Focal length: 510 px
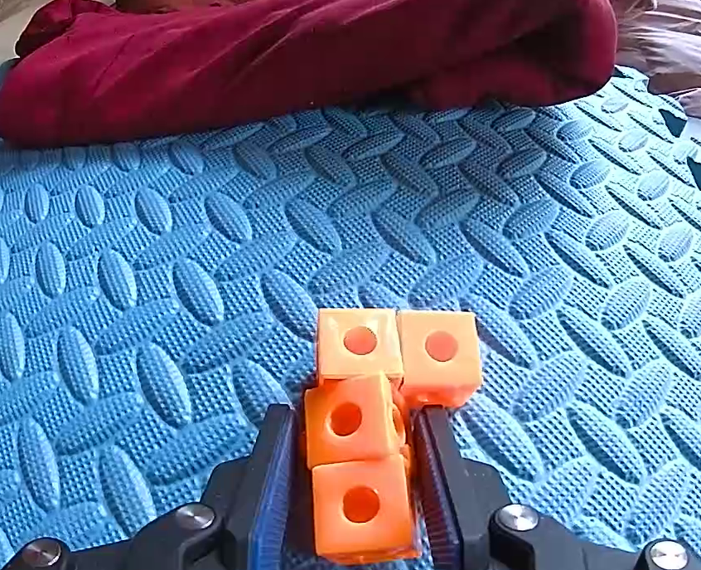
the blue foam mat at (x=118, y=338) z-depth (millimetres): 146
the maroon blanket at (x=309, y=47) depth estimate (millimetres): 195
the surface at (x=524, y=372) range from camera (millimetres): 137
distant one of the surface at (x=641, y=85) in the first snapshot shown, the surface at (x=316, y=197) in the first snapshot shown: surface at (x=641, y=85) in the first snapshot shown
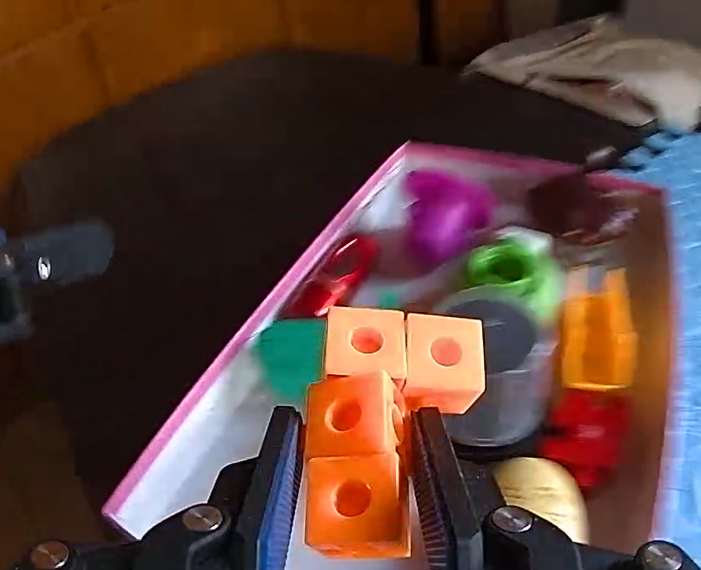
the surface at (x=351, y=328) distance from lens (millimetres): 122
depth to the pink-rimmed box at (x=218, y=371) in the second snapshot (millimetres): 216
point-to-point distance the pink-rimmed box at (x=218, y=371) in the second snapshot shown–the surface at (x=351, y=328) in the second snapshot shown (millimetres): 114
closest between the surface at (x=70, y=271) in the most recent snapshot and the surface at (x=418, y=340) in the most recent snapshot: surface at (x=418, y=340) in the most recent snapshot
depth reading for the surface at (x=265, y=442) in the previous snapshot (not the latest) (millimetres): 101
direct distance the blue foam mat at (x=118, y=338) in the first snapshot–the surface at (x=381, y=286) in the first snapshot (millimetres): 84
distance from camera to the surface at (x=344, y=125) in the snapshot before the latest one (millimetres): 217
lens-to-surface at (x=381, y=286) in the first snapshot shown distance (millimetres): 158
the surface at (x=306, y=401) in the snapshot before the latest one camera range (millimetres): 113
